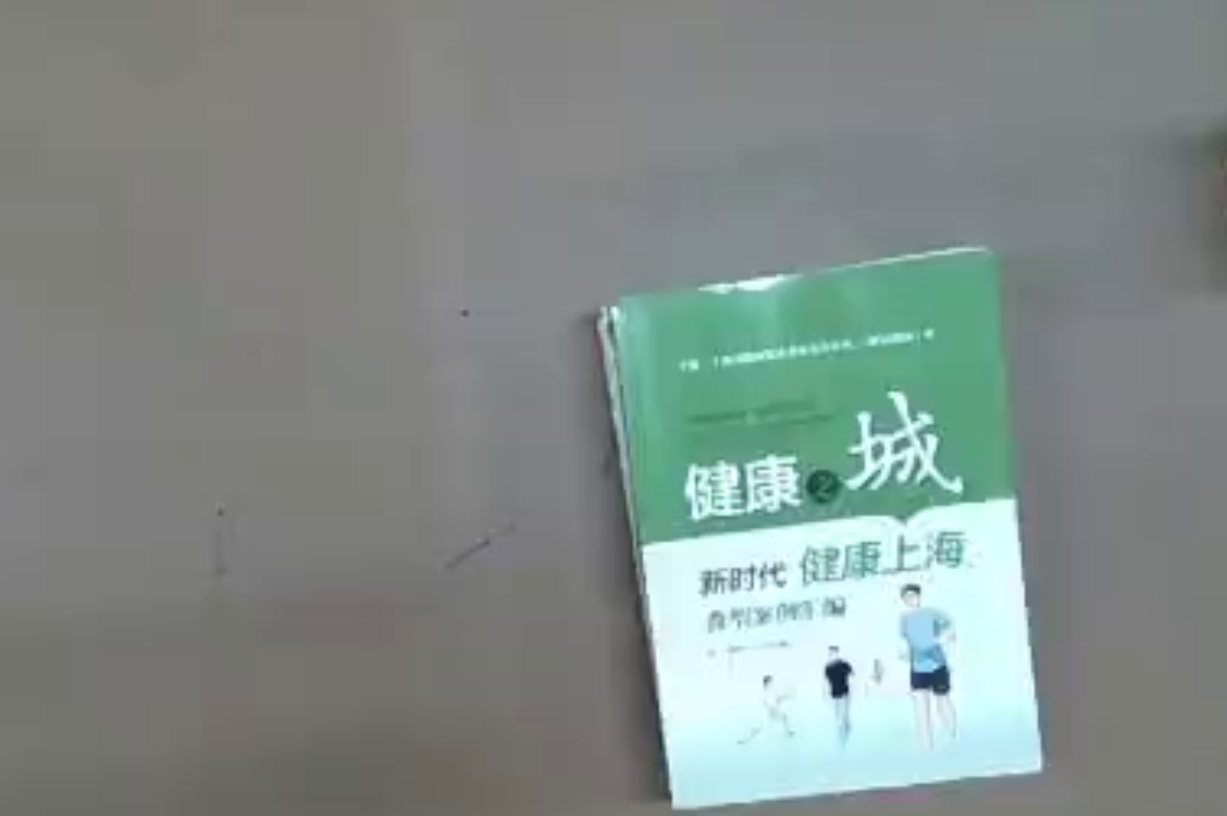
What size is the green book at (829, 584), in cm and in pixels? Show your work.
Physical size: about 23.7 cm
Edges: (796, 277), (851, 786)
Apparent size = sqrt((851 - 796)^2 + (786 - 277)^2) = 512 px
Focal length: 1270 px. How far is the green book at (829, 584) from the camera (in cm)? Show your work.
Depth = focal length * physical size / apparent size = 1270 * 23.7 / 512 = 58.8 cm
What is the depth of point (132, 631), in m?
0.635
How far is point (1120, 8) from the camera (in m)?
0.592
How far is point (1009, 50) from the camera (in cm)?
59.5
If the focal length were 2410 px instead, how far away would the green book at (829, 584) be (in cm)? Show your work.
Depth = focal length * physical size / apparent size = 2410 * 23.7 / 512 = 111.6 cm
